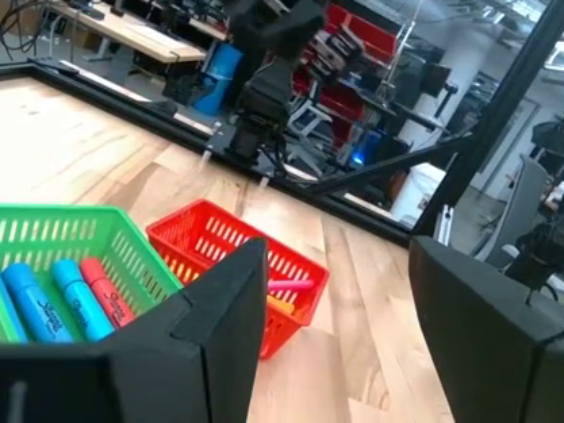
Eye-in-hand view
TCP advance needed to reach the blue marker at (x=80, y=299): 160 mm.
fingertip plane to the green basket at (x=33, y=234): 185 mm.
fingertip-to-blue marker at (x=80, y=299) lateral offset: Left: 165 mm.
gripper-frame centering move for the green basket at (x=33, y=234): Left: 205 mm; down: 86 mm.
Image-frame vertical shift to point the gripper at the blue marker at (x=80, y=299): Down.
